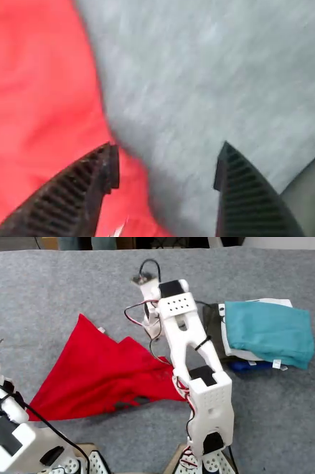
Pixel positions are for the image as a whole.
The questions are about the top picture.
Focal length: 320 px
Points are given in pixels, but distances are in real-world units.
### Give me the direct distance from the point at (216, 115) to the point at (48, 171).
10.6 centimeters

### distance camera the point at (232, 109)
18.6 centimeters

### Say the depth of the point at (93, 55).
17.0 centimeters

